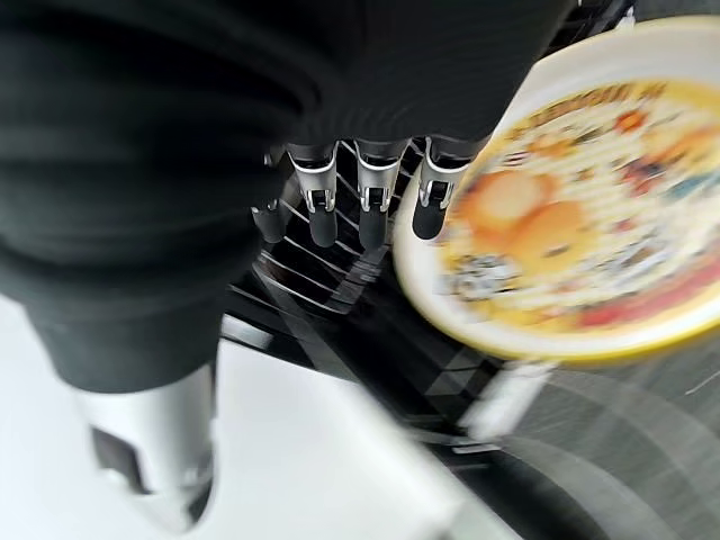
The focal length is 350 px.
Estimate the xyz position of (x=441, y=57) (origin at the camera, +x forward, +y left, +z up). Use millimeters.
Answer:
(67, -18, 43)

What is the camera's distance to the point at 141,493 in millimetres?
83

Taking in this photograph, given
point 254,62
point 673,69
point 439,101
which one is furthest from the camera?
point 673,69

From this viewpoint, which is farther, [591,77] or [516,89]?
[591,77]

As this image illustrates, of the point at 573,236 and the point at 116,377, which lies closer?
the point at 116,377

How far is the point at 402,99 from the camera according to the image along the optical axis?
2.98 inches

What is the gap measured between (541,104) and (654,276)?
0.378 feet

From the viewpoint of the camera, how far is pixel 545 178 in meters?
0.213

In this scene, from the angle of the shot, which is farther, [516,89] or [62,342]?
[516,89]

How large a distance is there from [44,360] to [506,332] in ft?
0.895

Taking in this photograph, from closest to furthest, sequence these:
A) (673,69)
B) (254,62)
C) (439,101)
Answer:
(254,62)
(439,101)
(673,69)

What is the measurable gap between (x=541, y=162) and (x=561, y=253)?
5.6cm

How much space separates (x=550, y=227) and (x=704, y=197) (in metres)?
0.073

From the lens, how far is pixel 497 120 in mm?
87

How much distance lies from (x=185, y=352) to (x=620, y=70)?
0.246 m

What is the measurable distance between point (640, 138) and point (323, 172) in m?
0.182

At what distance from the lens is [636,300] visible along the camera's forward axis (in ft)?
0.658

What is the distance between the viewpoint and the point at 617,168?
0.198 meters

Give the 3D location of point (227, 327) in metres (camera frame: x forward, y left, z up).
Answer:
(0.239, 0.078, -0.027)

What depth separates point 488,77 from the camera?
7.3cm

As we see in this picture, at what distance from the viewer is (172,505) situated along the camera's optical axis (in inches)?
3.48

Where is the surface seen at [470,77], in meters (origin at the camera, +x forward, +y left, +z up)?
(0.073, -0.026, 0.043)

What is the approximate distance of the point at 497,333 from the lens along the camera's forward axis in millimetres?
234
